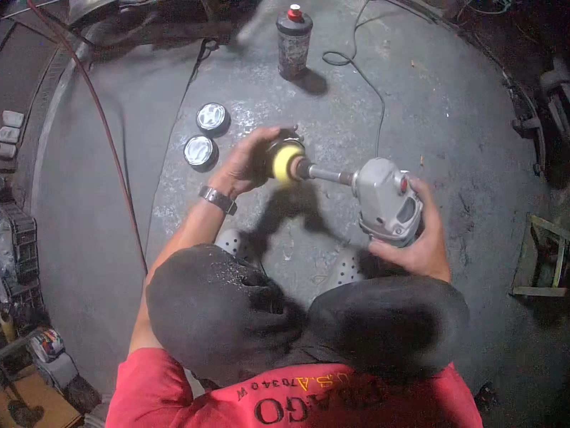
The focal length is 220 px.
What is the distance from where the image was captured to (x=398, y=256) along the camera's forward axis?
24.3cm

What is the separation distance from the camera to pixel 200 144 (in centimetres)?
54.6

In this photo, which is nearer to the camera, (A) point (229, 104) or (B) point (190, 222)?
(B) point (190, 222)

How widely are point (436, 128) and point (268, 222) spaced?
25.91 inches

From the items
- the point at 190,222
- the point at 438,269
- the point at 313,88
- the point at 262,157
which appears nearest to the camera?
the point at 438,269

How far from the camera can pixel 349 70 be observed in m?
0.577

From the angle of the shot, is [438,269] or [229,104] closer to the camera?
[438,269]

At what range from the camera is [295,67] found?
0.507 m

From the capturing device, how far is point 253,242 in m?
0.596

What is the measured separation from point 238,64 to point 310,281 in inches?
27.96

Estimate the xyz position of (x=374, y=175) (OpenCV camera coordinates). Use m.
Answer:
(0.097, -0.041, 0.220)

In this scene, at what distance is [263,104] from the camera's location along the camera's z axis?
1.924ft

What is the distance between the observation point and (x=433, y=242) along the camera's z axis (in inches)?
9.28

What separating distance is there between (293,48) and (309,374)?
0.628 metres

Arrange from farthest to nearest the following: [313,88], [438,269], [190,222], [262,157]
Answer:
1. [313,88]
2. [262,157]
3. [190,222]
4. [438,269]

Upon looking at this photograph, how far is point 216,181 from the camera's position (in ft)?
1.145

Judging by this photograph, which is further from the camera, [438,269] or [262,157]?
[262,157]

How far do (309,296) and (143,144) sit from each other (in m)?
0.708

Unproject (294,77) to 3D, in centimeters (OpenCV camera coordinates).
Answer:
(3.4, -40.1, 55.7)

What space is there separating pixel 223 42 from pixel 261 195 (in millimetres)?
563

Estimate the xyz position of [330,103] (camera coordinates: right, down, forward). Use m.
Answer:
(0.140, -0.326, 0.583)

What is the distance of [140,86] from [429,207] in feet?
2.888

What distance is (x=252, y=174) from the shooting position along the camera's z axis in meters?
0.373
